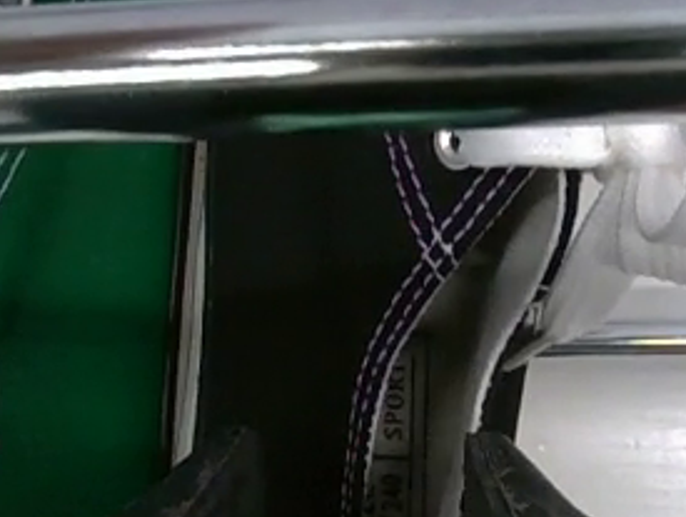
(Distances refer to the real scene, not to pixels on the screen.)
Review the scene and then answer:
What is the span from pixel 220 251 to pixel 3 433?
0.060m

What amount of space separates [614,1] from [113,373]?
0.482 feet

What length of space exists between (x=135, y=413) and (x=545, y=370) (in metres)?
0.107

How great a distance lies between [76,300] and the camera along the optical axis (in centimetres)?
19.2

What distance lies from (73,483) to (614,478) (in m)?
0.132

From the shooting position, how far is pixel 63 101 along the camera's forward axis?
7.3 centimetres

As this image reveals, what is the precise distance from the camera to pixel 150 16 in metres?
0.071

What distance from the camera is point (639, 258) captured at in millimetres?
130

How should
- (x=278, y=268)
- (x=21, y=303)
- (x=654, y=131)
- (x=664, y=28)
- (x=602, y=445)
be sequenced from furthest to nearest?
(x=602, y=445), (x=21, y=303), (x=278, y=268), (x=654, y=131), (x=664, y=28)

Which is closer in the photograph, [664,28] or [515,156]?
[664,28]

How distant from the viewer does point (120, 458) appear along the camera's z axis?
189mm

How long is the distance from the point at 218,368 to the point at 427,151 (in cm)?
4.7

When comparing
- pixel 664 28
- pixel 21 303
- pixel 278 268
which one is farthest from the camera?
pixel 21 303

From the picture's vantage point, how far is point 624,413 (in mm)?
241

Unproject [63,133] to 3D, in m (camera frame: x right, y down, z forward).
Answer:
(-0.021, -0.009, 0.075)

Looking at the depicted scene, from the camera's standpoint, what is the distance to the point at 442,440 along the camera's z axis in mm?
138

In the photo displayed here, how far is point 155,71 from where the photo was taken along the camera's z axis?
0.071 m

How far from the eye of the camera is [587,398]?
244 millimetres

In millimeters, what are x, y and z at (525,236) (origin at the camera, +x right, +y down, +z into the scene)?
(25, -3, 135)

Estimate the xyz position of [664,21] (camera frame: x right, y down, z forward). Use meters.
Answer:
(0.021, -0.015, 0.064)

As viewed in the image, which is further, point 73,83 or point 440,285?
point 440,285
